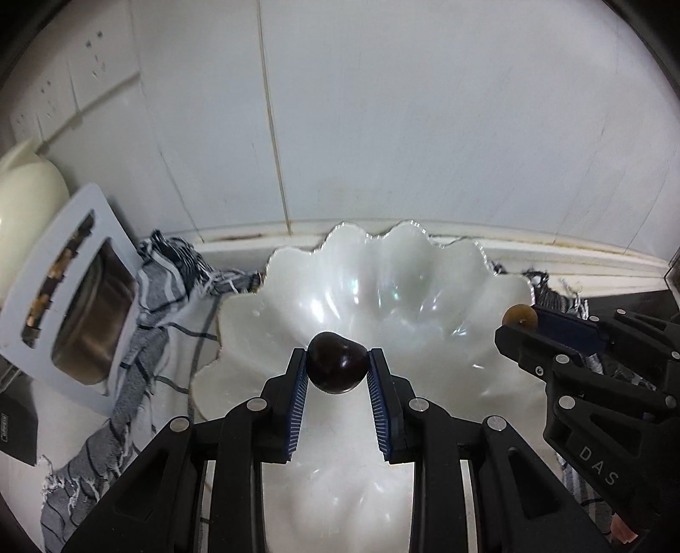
Hey, which is nearer the camera, the brown fruit at [519, 316] or the checked cloth at [140, 340]? Tell me briefly.
I'd say the brown fruit.

dist the brown fruit at [519, 316] to the dark plum at [337, 361]? Tell me briefly.
Estimated: 105 mm.

does the dark plum at [337, 361] exceed 200 mm in distance from the camera
True or false?
False.

